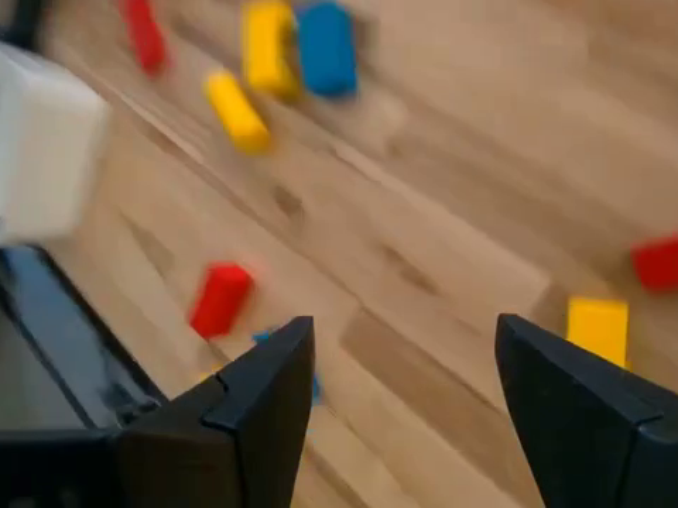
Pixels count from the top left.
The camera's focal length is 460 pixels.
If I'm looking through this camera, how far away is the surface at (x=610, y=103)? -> 24.8 cm
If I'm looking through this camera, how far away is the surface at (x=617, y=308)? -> 23.6 cm
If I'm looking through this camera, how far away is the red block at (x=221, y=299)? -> 38.8 cm
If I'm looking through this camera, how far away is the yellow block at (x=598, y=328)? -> 24.1 cm
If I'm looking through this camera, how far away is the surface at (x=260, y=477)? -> 6.8 cm
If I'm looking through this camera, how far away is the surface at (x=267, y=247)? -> 39.2 cm
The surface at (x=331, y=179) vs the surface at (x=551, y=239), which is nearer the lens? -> The surface at (x=551, y=239)
